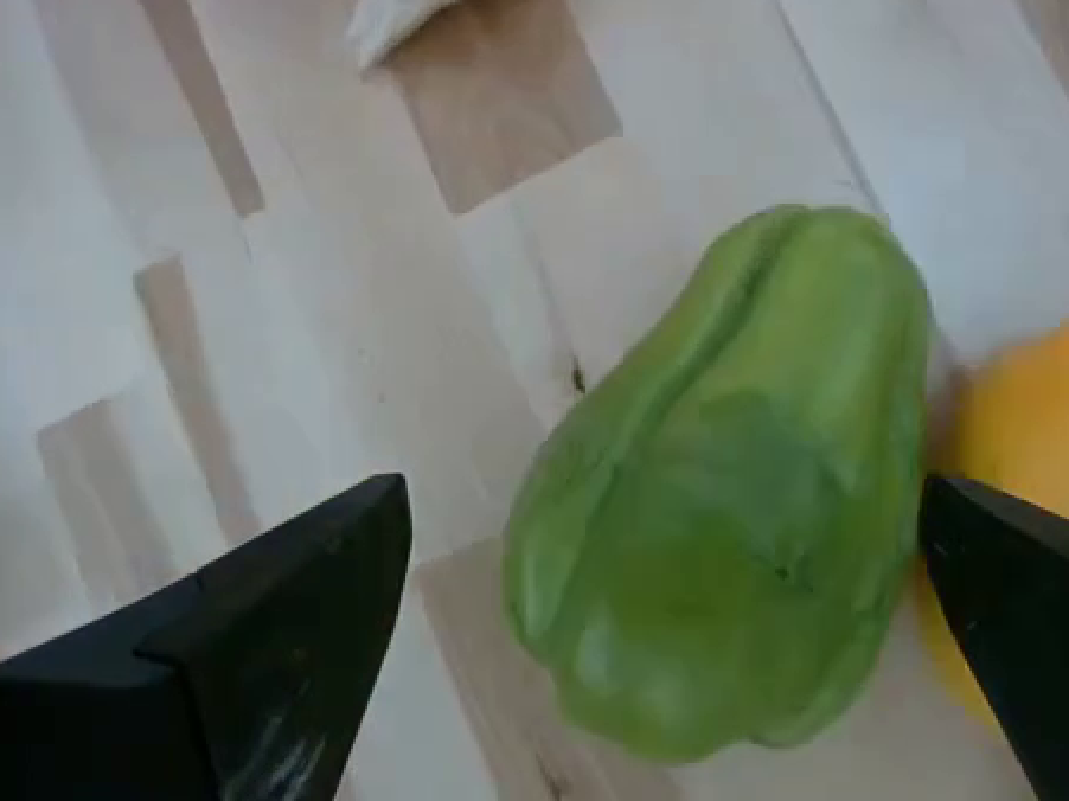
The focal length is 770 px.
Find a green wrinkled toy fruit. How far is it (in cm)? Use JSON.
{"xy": [709, 529], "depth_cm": 11.9}
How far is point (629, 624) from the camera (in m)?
0.120
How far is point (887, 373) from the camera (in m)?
0.131
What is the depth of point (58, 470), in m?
0.206
